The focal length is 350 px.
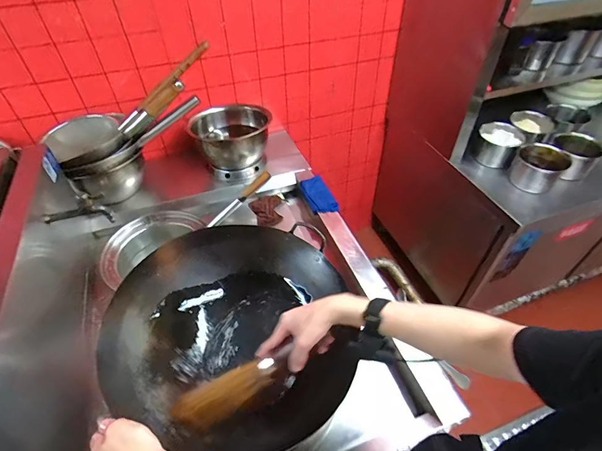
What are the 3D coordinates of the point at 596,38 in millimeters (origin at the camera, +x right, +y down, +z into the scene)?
(1126, -716, 1326)

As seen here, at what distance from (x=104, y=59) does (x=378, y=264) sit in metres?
1.511

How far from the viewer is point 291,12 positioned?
4.111 feet

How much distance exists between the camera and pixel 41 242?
3.078 ft

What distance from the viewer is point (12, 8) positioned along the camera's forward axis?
0.968 meters

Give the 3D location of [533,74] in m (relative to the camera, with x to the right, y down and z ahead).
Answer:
(0.882, -0.575, 1.319)

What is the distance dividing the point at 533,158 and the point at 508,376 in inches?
41.24

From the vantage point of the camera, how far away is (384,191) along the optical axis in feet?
6.294

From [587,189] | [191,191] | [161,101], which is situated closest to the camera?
[161,101]

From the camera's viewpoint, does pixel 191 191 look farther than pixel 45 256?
Yes

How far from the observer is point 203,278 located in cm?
85.9

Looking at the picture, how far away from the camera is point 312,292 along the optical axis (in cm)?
83.5

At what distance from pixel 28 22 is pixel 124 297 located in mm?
898

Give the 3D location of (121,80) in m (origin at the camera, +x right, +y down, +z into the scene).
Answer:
(-0.608, -0.493, 1.178)

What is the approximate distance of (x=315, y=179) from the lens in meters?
1.155

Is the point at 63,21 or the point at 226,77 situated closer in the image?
the point at 63,21

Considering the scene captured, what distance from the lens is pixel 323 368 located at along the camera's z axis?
2.072 ft

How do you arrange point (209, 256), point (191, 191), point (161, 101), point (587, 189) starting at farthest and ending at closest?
point (191, 191), point (587, 189), point (161, 101), point (209, 256)

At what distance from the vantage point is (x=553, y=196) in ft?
3.953

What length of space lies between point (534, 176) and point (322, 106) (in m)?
0.892

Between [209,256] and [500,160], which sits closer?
[209,256]

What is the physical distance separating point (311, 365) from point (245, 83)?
3.643 ft

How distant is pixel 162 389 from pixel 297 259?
15.46 inches
